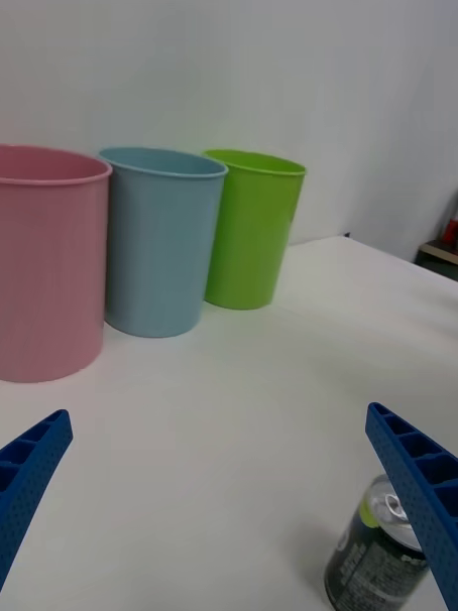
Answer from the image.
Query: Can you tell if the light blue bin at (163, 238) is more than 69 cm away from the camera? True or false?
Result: False.
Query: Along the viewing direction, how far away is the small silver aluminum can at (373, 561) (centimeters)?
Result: About 24.5 cm.
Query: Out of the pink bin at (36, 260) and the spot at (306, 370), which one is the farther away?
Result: The spot at (306, 370).
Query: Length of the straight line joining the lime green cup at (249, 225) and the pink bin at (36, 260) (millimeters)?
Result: About 306 mm.
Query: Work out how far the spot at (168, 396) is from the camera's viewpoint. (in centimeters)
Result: About 45.2 cm.
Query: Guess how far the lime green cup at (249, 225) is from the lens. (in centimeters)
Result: About 57.7 cm.
